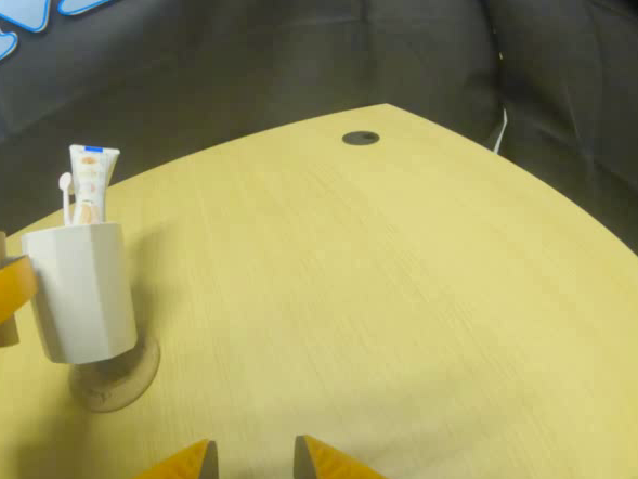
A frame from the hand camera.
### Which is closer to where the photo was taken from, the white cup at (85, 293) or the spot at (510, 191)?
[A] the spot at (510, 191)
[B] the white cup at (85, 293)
[B] the white cup at (85, 293)

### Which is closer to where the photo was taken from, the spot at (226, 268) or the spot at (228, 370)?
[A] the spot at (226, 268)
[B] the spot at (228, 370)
[B] the spot at (228, 370)

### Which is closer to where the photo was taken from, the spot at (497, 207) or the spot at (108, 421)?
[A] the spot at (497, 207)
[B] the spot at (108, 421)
[B] the spot at (108, 421)

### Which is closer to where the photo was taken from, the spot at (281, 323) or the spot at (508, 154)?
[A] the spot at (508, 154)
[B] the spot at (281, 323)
[B] the spot at (281, 323)

